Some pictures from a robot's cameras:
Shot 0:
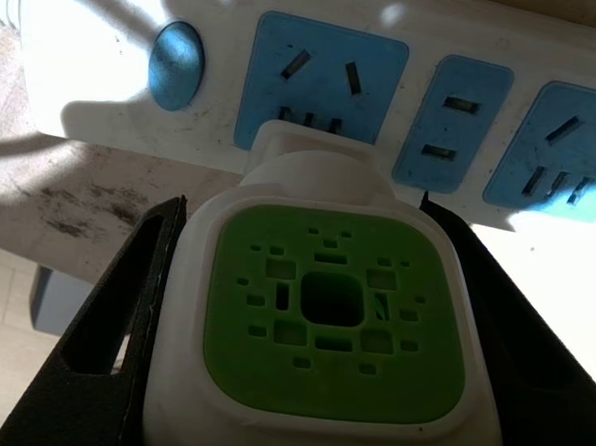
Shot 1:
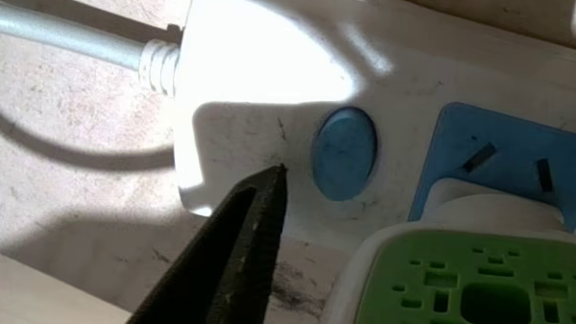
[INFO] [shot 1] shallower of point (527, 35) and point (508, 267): point (508, 267)
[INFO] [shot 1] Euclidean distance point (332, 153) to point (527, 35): 52 millimetres
